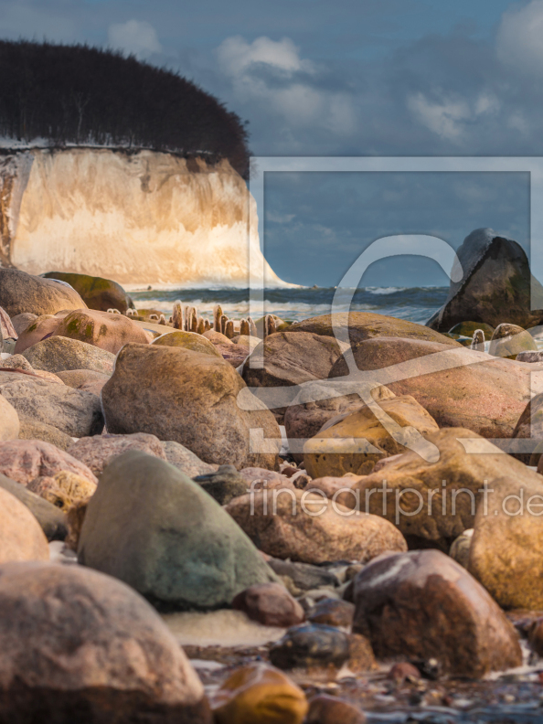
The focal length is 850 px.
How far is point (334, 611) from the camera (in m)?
3.205
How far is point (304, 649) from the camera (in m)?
2.830
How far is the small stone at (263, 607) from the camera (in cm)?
322.1
